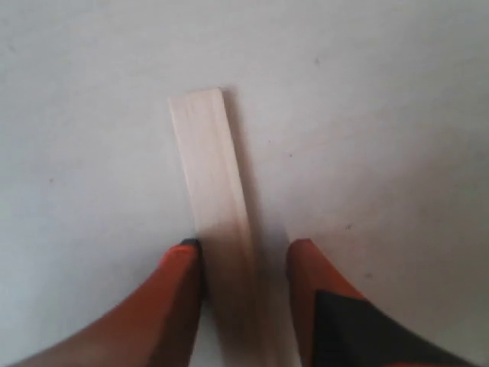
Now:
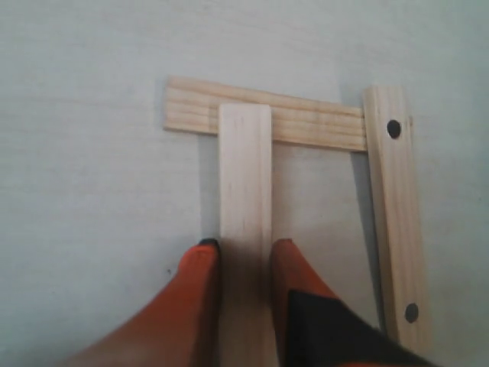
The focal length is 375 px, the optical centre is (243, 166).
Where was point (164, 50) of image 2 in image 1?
out of view
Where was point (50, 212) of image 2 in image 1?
[210, 27]
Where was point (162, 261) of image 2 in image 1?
[313, 49]
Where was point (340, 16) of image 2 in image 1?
out of view
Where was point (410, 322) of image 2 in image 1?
out of view
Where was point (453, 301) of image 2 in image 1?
out of view
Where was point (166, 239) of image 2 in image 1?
[310, 29]
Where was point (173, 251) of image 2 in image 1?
[320, 39]
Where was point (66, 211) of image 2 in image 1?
[221, 23]
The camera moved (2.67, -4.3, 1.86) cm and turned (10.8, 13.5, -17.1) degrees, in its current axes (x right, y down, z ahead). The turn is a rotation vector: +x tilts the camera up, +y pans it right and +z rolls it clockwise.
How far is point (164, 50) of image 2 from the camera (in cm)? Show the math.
Same point in image 1: out of view, so can't triangulate
Depth ≈ 13.6 cm
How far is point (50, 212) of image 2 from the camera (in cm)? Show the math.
Same point in image 1: (210, 27)
Lens distortion: small
Without the rotation = (210, 27) rotated by (-10.8, -13.5, 17.1) degrees = (155, 82)
Disparity in y = 82 - 212 = -130 px
Pixels from centre = 82 - 166 = -84 px
Depth = (focal length * move down - pixels from centre * move ahead) / disparity = (375 * (-4.3) - (-84) * 1.86) / (-130) = (-1612.5 - (-156.24)) / (-130) = -1456.26 / (-130) = 11.2 cm
